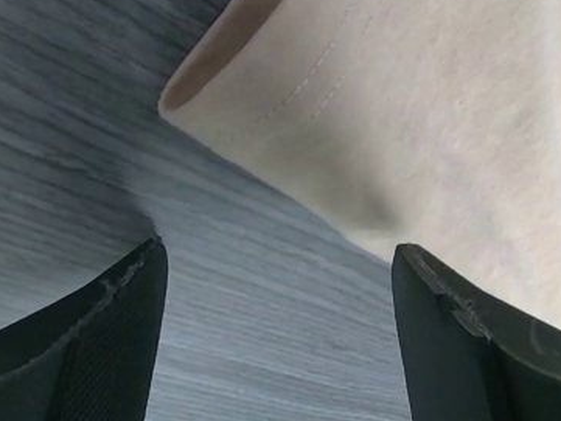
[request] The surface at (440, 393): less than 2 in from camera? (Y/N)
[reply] N.
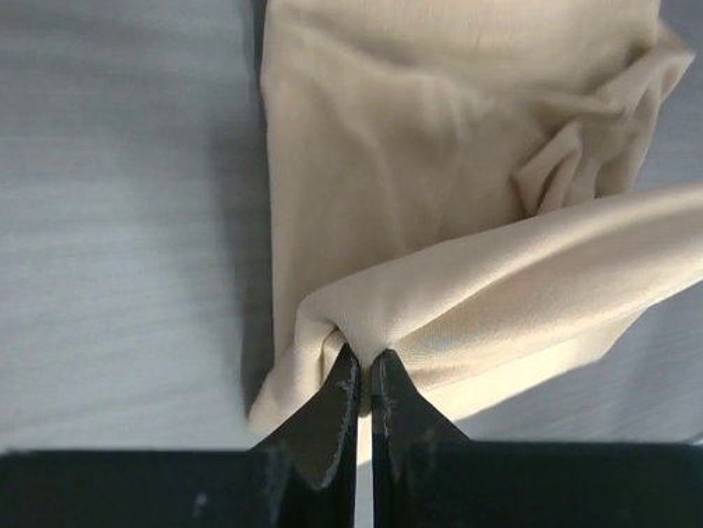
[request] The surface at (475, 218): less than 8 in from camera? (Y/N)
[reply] N.
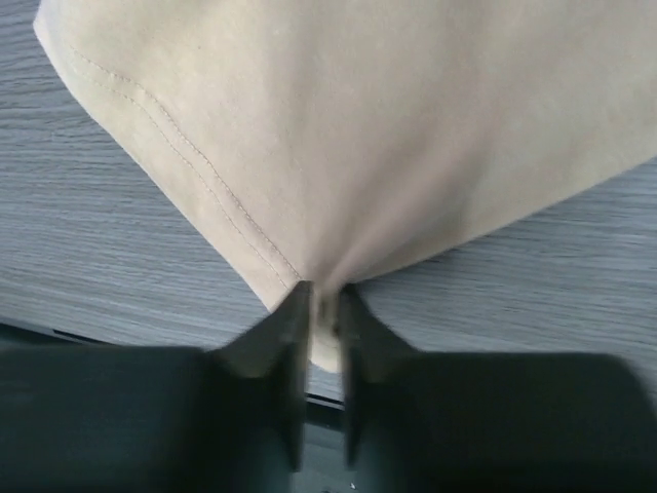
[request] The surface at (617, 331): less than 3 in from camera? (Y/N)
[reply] N.
